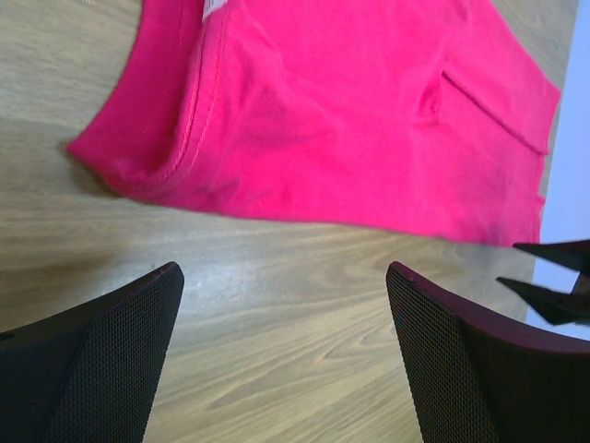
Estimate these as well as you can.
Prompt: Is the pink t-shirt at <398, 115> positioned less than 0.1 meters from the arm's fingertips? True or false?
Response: False

